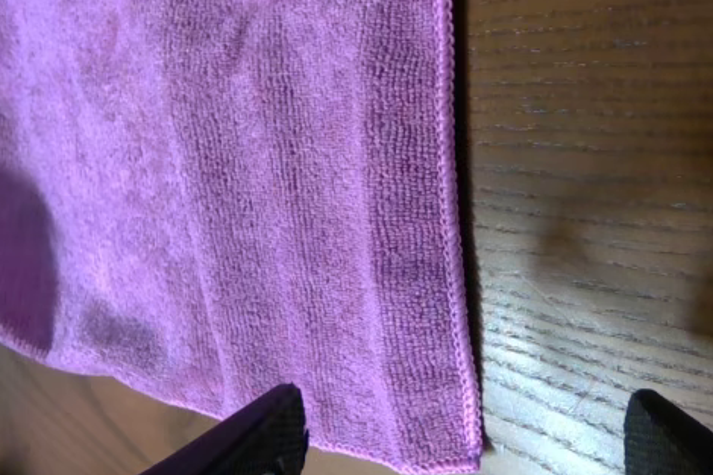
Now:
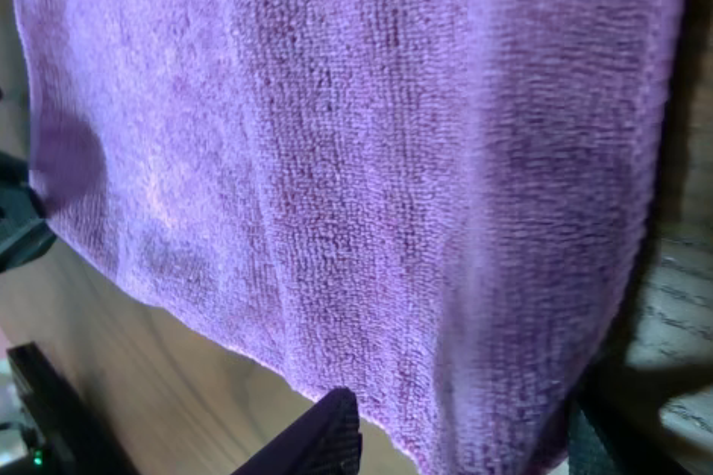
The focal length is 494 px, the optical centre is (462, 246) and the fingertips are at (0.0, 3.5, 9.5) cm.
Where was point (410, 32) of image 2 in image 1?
[304, 182]
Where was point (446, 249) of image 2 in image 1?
[344, 314]
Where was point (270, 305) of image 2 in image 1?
[211, 364]
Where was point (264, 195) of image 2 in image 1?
[205, 283]
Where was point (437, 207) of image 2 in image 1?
[332, 288]
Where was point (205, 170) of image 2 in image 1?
[153, 262]
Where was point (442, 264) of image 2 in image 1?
[342, 323]
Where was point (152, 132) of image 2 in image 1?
[103, 230]
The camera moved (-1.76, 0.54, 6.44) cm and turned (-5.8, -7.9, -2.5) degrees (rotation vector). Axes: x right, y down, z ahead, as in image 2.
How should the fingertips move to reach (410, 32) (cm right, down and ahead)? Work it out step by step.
Match in image 1: (304, 182)
Lens distortion: small
Corrected for the turn = (304, 182) rotated by (5.8, 7.9, 2.5) degrees = (378, 128)
Parallax in y = 128 − 32 = 96 px
Pixels from centre = 128 − 246 = -118 px
Depth = (focal length × move down − pixels from centre × move ahead) / parallax = (494 × 0.54 − (-118) × 6.44) / 96 = (266.76 − (-759.92)) / 96 = 1026.68 / 96 = 10.7 cm
Right of the camera = (x − centre x) × depth / focal length = (410 − 462) × 10.7 / 494 = -1.1 cm
Down from the camera = (y − centre y) × depth / focal length = (32 − 246) × 10.7 / 494 = -4.6 cm
Offset = (right, down, depth) − fingertips = (-1.1, -4.6, 10.7) − (0.0, 3.5, 9.5) = (-1.1, -8.1, 1.2) cm
Between the fingers? no
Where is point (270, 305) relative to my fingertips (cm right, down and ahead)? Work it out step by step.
Match in image 1: (211, 364)
Lens distortion: small, but the shift is too small to rely on once the turn is undone
Depth by eye ≈ 15.8 cm
Right of the camera = (x − centre x) × depth / focal length = (270 − 462) × 15.8 / 494 = -6.1 cm
Down from the camera = (y − centre y) × depth / focal length = (305 − 246) × 15.8 / 494 = 1.9 cm
Offset = (right, down, depth) − fingertips = (-6.1, 1.9, 15.8) − (0.0, 3.5, 9.5) = (-6.1, -1.6, 6.3) cm
Between the fingers? no
